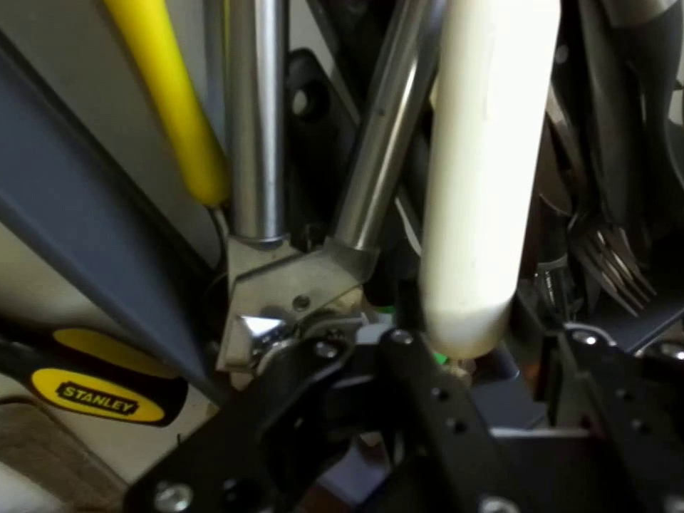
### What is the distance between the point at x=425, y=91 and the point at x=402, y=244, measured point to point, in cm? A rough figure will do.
Measured point to point, the point at x=425, y=91 and the point at x=402, y=244 are 8 cm apart.

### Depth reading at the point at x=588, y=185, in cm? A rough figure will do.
The point at x=588, y=185 lies at roughly 26 cm from the camera.

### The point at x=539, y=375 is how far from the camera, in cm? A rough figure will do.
The depth at the point at x=539, y=375 is 14 cm.

